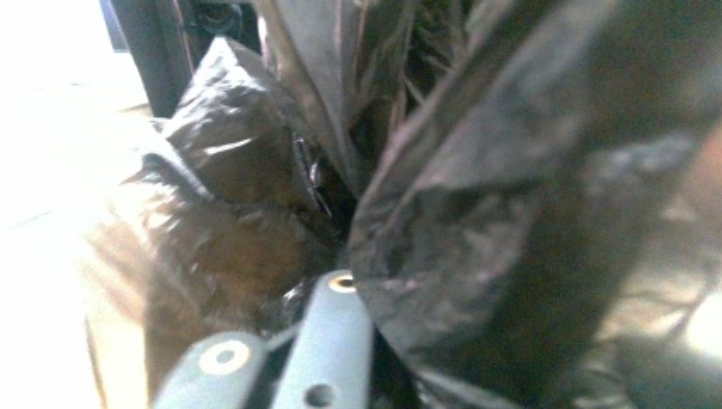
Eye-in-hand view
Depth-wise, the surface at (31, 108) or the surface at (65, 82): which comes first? Between the surface at (31, 108) and the surface at (65, 82), the lens is nearest to the surface at (31, 108).
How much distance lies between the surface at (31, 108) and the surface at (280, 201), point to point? A string stretched from the surface at (31, 108) to the surface at (280, 201) would measure 158 cm.
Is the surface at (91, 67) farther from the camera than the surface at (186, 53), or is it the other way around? Ranking the surface at (91, 67) and the surface at (186, 53) by depth, the farther comes out as the surface at (91, 67).
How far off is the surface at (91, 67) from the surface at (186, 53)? The vector from the surface at (186, 53) to the surface at (91, 67) has a length of 73 cm.
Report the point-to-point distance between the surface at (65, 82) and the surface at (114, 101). Measured in 3D, the distance from the surface at (65, 82) to the surface at (114, 101) is 27 cm.
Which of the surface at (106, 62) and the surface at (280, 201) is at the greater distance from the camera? Between the surface at (106, 62) and the surface at (280, 201), the greater distance from the camera belongs to the surface at (106, 62).
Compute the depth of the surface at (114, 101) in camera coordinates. The camera depth at the surface at (114, 101) is 140 cm.
